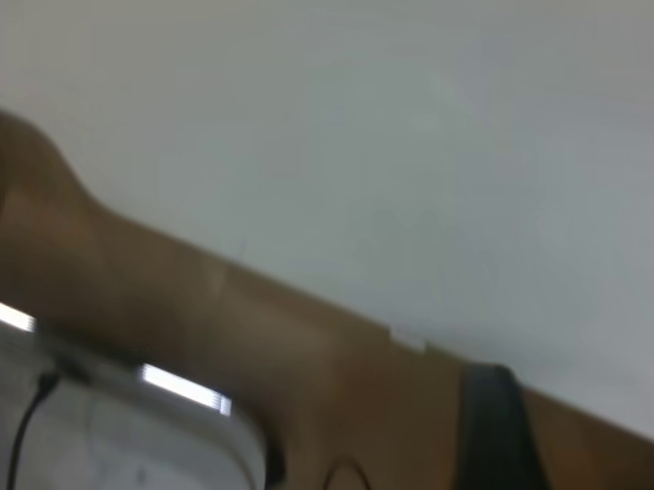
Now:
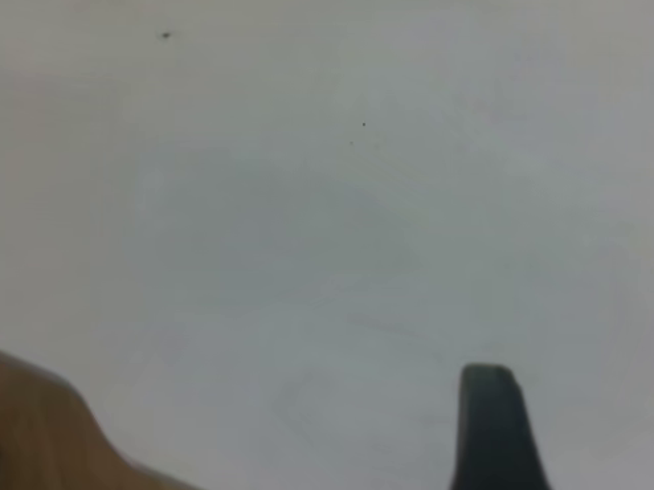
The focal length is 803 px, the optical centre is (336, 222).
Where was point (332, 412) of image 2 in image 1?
[324, 163]
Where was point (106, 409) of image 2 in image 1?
[81, 157]
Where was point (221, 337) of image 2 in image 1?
[200, 77]
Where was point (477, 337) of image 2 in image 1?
[486, 79]
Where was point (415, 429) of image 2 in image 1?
[411, 182]
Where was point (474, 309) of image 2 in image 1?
[486, 46]
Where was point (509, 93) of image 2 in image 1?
out of view
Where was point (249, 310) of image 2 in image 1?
[230, 46]
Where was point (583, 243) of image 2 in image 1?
out of view
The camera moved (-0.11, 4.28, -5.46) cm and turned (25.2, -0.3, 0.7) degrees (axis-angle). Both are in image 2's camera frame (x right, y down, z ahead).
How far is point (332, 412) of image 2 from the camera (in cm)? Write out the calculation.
In image 1: (324, 163)
Lens distortion: small
Corrected for the turn = (324, 163) rotated by (-25.2, 0.3, -0.7) degrees = (329, 530)
Parallax in y = 530 - 412 = 118 px
Pixels from centre = 530 - 222 = 308 px
Depth = (focal length · move down - pixels from centre · move ahead) / parallax = (803 · 4.28 - 308 · (-5.46)) / 118 = (3436.84 - (-1681.68)) / 118 = 5118.52 / 118 = 43.4 cm
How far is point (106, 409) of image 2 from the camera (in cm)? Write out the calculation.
In image 1: (81, 157)
Lens distortion: small
Corrected for the turn = (81, 157) rotated by (-25.2, 0.3, -0.7) degrees = (71, 527)
Parallax in y = 527 - 409 = 118 px
Pixels from centre = 527 - 222 = 305 px
Depth = (focal length · move down - pixels from centre · move ahead) / parallax = (803 · 4.28 - 305 · (-5.46)) / 118 = (3436.84 - (-1665.3)) / 118 = 5102.14 / 118 = 43.2 cm
